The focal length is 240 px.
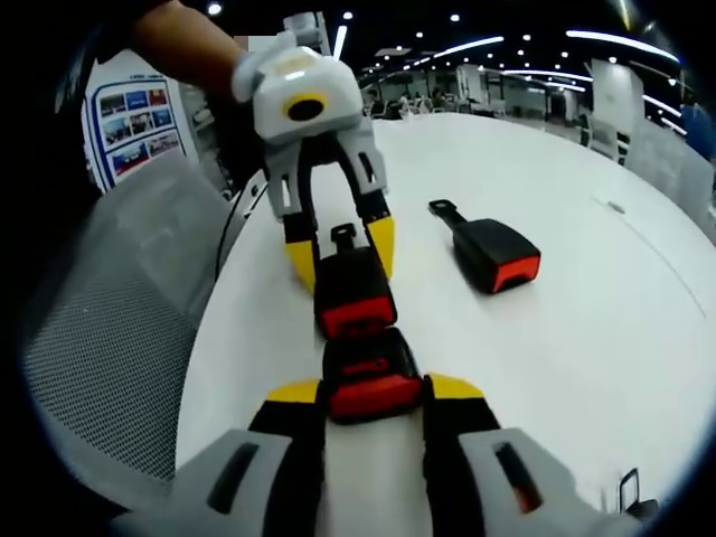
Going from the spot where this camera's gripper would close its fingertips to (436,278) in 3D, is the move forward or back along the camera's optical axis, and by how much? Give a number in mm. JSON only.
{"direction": "forward", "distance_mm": 57}

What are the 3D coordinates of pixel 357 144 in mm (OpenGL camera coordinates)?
(-7, 102, -165)

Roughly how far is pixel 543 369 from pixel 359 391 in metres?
0.111

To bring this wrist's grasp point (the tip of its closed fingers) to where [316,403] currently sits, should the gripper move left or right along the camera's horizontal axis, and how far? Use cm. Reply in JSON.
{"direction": "left", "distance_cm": 2.4}

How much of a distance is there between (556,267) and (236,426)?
279 mm

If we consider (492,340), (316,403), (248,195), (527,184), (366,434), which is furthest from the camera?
(248,195)

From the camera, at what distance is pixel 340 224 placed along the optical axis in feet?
0.897

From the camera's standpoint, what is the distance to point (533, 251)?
139mm

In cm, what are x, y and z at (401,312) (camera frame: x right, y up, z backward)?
(2.5, -2.6, -16.4)

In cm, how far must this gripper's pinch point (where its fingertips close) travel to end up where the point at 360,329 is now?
3.2

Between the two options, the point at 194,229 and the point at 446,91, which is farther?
the point at 446,91

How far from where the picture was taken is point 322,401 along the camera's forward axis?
9.4 centimetres

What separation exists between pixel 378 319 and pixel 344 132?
0.467 feet

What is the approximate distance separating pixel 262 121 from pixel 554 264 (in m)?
0.243

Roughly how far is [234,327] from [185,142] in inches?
92.66

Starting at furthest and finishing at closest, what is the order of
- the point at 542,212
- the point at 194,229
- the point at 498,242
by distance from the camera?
the point at 194,229 → the point at 542,212 → the point at 498,242

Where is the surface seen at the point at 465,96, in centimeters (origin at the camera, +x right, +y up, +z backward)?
(240.6, 428.9, -410.3)

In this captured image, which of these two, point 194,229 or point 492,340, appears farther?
point 194,229

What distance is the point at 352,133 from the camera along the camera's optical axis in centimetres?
16.3

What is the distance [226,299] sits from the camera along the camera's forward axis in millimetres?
210

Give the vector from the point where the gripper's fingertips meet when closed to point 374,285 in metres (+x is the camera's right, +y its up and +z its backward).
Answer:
(0.001, 0.055, -0.018)

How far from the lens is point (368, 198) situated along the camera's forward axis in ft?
0.571

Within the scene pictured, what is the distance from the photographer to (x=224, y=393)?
0.132m

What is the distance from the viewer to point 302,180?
0.566ft

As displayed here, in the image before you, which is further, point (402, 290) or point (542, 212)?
point (542, 212)

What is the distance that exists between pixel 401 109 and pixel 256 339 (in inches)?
54.54

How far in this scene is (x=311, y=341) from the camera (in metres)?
0.158
